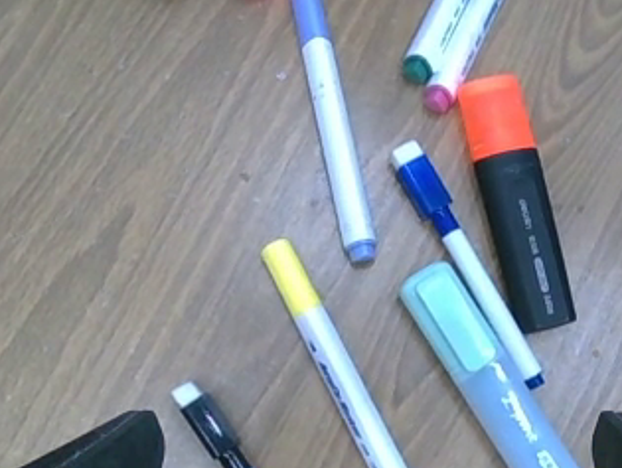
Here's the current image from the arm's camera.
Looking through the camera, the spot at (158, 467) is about 15.5cm away.
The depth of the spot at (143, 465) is 14.3cm.
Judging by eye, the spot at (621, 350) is 30.7cm from the camera.
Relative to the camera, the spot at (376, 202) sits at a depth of 32.2cm.
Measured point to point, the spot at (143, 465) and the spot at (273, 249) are 17.1cm apart.
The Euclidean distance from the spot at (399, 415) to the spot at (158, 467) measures 16.2cm.
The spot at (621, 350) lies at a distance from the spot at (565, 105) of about 10.9cm.
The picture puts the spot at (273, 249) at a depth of 30.9cm.
